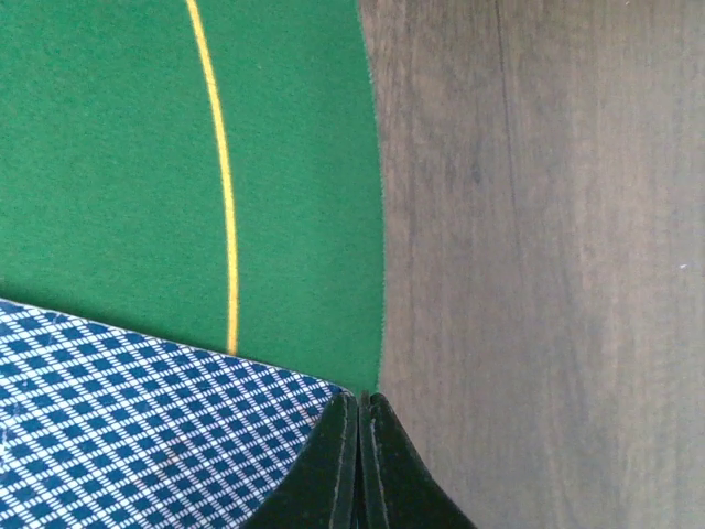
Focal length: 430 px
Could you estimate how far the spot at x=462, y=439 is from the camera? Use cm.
It's about 12.3 cm away.
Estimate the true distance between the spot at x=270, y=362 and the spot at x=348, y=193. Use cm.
Roughly 4.2 cm in a straight line.
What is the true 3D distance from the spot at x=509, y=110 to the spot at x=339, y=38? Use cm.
It comes to 5.8 cm.
